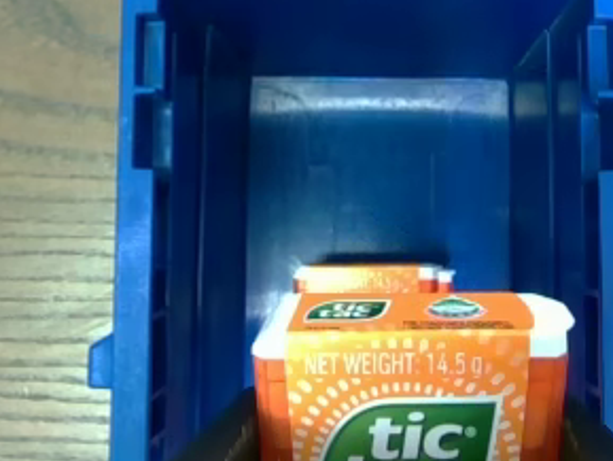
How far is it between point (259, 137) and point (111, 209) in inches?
2.03

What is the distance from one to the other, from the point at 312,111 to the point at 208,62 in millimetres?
50

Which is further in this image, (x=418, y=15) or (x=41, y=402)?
(x=41, y=402)

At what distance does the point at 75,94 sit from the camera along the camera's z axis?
22.5cm

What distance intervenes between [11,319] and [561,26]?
0.18 metres

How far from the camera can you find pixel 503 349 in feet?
0.23

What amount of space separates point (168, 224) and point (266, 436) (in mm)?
73

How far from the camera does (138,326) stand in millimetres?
134

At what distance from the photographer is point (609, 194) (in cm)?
12.6

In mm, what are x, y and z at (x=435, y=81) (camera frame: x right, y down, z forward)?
(40, -46, 207)

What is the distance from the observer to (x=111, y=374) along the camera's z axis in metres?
0.14

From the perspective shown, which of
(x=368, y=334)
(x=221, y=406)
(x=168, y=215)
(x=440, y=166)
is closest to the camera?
(x=368, y=334)

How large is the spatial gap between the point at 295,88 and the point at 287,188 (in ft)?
0.10

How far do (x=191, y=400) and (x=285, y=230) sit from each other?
0.07m

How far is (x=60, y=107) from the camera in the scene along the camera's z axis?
0.741 feet

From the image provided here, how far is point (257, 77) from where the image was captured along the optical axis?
213 mm

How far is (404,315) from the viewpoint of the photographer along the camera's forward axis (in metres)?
0.08

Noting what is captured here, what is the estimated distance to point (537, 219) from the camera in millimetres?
174

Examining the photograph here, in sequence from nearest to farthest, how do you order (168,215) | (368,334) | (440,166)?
(368,334) < (168,215) < (440,166)

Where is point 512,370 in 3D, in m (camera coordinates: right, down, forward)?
(0.022, 0.015, 0.072)

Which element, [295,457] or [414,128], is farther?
[414,128]

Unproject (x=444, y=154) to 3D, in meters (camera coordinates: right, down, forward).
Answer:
(0.043, -0.024, 0.207)

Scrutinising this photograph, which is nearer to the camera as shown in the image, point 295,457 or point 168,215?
point 295,457
